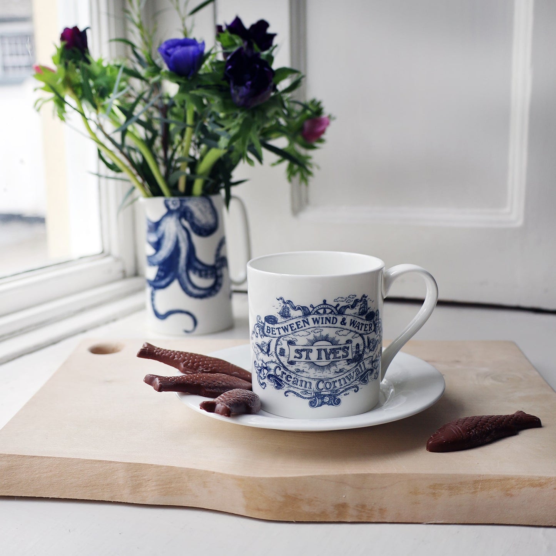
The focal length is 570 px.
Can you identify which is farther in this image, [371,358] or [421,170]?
[421,170]

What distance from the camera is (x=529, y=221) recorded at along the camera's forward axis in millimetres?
773

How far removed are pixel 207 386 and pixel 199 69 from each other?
0.35 meters

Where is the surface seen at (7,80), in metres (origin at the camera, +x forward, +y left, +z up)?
(0.78, 0.37, 0.27)

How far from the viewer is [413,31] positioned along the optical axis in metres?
0.79

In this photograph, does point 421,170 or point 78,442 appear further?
point 421,170

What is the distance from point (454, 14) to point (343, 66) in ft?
0.53

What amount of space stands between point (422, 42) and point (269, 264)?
0.49 m

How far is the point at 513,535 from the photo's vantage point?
0.33 meters

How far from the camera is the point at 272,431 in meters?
0.41

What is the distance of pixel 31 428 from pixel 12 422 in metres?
0.02

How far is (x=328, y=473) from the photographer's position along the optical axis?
0.35 m

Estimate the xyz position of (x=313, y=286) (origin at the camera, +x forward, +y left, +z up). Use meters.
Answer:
(0.39, -0.02, -0.01)

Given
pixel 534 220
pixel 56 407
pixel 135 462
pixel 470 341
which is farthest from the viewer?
pixel 534 220

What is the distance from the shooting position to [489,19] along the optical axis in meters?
0.75

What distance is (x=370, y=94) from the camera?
83 cm

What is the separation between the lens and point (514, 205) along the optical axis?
78cm

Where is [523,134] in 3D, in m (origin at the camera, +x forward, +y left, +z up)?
(0.76, -0.32, 0.19)

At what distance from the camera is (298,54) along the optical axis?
0.85m

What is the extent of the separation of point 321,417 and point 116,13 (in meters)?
0.74

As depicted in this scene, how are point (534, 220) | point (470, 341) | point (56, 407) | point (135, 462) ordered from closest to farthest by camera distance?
point (135, 462) → point (56, 407) → point (470, 341) → point (534, 220)

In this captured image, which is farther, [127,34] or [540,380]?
[127,34]

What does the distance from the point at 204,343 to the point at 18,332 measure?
0.26m
